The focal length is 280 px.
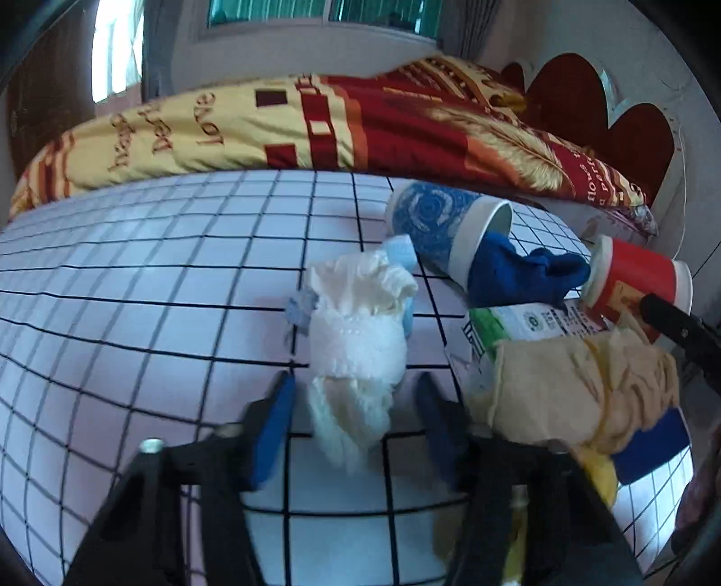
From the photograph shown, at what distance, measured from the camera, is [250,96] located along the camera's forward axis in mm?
292

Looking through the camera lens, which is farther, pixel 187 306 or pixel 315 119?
pixel 315 119

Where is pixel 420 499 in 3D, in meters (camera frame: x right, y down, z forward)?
(0.031, 0.088, 0.102)

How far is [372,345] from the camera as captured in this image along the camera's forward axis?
0.106m

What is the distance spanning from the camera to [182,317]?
0.154m

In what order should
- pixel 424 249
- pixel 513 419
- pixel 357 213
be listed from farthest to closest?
pixel 357 213
pixel 424 249
pixel 513 419

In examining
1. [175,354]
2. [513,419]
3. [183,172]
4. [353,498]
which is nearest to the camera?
[513,419]

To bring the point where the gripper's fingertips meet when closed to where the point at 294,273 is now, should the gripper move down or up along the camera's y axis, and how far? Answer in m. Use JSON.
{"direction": "up", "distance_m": 0.059}

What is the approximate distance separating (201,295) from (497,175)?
44.9 cm

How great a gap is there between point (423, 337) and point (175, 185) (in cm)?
34.6

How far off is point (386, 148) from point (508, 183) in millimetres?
220

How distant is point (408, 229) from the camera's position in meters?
0.197

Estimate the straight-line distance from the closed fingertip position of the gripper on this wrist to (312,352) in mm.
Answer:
29

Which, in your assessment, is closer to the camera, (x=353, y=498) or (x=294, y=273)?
(x=353, y=498)

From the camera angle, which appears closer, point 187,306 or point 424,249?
point 187,306

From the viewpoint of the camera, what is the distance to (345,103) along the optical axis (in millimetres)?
318

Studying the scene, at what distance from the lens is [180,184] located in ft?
0.919

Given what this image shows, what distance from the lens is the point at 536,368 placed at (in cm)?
8.5

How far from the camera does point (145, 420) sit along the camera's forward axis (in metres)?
0.106

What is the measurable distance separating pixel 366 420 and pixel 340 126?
374mm

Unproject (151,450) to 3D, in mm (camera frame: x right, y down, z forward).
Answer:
(-62, 44, 60)

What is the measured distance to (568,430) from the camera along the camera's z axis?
0.223 feet

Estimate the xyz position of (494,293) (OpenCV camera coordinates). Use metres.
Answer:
(0.087, -0.009, 0.154)

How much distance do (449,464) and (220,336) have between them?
137mm

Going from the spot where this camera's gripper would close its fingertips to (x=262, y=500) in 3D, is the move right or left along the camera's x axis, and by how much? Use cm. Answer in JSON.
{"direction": "left", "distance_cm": 3.9}

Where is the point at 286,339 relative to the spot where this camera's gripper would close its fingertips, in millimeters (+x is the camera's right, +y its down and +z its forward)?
(-38, -17, 24)

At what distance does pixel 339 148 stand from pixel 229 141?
6.34 inches
